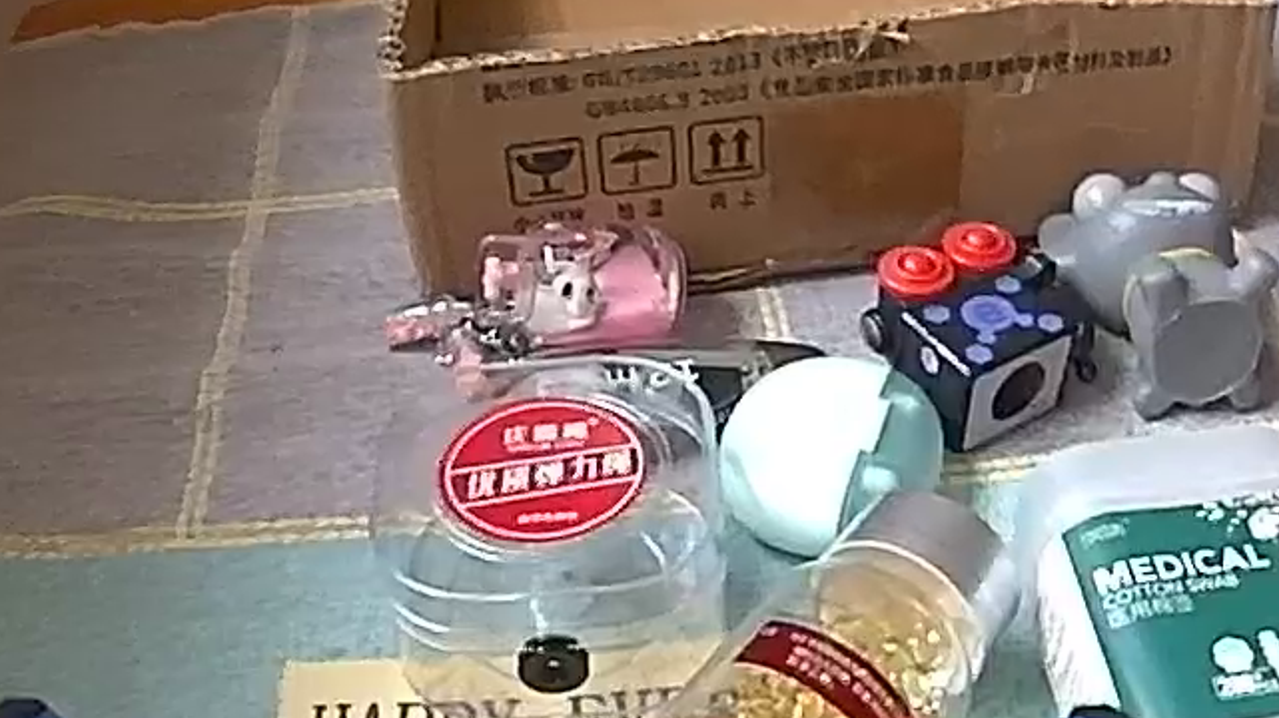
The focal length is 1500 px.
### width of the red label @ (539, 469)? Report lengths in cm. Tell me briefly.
roughly 4.4 cm

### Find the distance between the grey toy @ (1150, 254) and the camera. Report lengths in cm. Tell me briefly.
37.3 cm from the camera.

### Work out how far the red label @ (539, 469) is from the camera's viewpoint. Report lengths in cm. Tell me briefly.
Estimated at 31.6 cm.

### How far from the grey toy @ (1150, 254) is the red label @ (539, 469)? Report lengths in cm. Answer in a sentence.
It comes to 17.8 cm.

